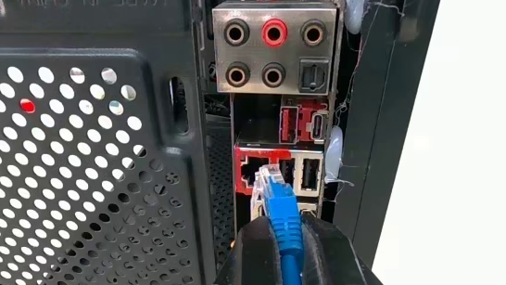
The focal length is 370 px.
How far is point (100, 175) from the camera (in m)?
0.140
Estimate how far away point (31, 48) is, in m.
0.114
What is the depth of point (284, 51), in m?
0.113
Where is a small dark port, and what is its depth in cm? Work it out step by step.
Pixel: (254, 162)
Edge pixels: (243, 181), (259, 158)
Apparent size = sqrt((259 - 243)^2 + (181 - 158)^2) = 28 px
Actual size ≈ 1.1 cm
Depth = focal length * actual size / apparent size = 370 * 1.1 / 28 = 14.5 cm
